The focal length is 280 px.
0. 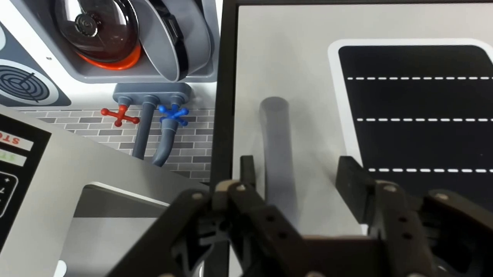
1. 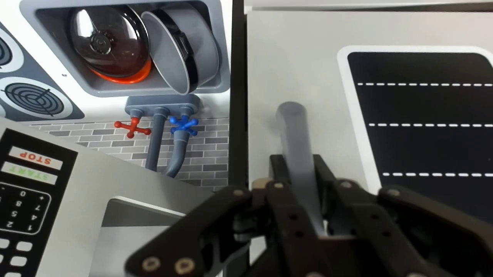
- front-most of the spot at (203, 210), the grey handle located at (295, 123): the spot at (203, 210)
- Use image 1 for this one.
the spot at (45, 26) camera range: 37.7 cm
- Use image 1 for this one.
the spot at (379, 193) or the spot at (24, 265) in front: the spot at (379, 193)
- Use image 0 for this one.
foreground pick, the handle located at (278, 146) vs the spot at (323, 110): the handle located at (278, 146)
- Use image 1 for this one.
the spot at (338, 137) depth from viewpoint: 21.0 cm
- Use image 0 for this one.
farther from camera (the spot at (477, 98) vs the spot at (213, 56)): the spot at (213, 56)
